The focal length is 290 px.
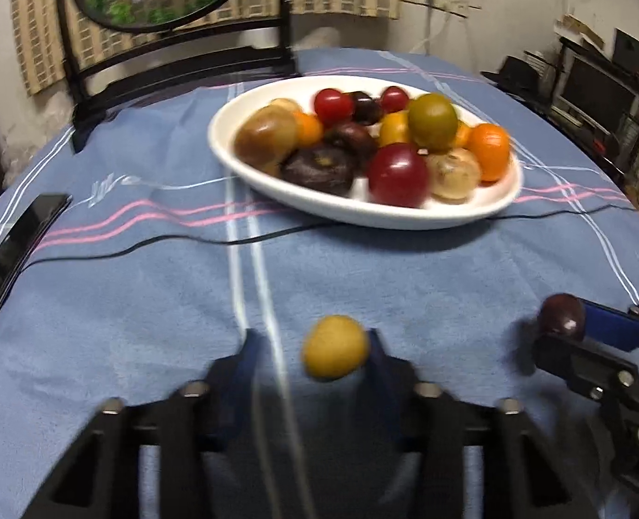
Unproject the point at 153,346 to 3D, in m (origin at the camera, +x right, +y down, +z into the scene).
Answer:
(-0.080, 0.042, 0.117)

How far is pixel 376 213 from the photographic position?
0.424ft

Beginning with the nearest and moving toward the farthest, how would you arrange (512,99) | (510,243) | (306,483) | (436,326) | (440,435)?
1. (440,435)
2. (306,483)
3. (436,326)
4. (510,243)
5. (512,99)

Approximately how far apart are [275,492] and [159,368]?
7.5cm

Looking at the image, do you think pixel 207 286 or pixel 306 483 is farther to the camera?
pixel 207 286

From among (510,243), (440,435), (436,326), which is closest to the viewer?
(440,435)

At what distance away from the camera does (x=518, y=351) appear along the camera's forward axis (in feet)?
0.386

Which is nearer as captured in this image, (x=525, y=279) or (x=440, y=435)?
(x=440, y=435)

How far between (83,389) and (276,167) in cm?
16.3

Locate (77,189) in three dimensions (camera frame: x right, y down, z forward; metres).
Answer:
(-0.240, -0.071, 0.203)

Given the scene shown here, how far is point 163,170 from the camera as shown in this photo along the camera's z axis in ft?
0.696

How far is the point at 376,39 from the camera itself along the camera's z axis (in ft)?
2.799

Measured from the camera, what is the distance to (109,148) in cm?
25.0

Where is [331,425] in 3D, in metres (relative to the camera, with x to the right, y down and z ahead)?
(0.005, 0.067, 0.101)

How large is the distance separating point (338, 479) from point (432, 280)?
10.9 centimetres

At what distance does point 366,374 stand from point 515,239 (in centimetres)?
14.2

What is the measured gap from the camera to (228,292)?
0.139 m

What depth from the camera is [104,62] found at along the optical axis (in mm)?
255

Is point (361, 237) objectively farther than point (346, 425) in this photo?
Yes

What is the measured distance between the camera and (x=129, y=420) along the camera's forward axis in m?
0.059

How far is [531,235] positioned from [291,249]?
174 millimetres

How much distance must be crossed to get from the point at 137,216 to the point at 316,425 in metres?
0.168

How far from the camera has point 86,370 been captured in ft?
0.338
